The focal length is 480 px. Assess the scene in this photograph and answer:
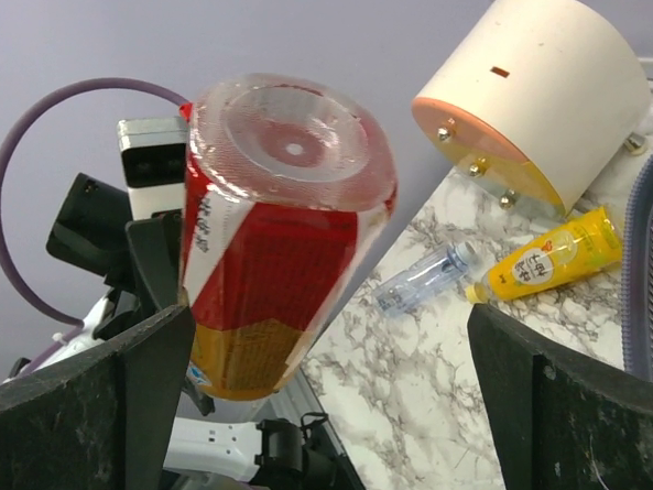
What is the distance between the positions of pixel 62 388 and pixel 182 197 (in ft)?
0.808

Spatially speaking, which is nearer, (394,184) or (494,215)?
(394,184)

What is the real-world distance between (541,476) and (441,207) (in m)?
0.787

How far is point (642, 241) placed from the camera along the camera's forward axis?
0.798 ft

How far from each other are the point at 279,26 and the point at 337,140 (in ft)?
2.149

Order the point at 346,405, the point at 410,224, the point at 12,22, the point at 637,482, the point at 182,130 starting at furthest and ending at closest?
the point at 410,224 > the point at 346,405 > the point at 12,22 > the point at 182,130 > the point at 637,482

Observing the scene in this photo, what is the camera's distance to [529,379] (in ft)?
0.318

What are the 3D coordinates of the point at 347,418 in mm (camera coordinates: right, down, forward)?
(34, 278, 757)

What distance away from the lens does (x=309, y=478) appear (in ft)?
2.186

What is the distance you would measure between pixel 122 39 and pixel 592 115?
2.027 ft

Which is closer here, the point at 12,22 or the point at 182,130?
the point at 182,130

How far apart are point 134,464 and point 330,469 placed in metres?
0.658

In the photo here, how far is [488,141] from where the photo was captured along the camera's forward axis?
1.724 ft

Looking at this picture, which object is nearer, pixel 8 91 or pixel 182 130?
pixel 182 130

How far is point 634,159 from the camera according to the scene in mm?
608

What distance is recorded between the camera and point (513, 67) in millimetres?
504

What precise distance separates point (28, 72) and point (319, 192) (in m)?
0.682

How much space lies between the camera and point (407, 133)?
2.878ft

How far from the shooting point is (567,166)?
0.519 meters

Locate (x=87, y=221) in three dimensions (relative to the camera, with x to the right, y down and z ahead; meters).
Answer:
(-0.176, -0.017, 0.361)

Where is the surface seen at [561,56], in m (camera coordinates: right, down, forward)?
(0.247, -0.198, 0.490)

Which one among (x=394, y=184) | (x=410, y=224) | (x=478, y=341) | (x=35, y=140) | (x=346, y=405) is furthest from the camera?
(x=410, y=224)

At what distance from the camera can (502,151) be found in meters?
0.525
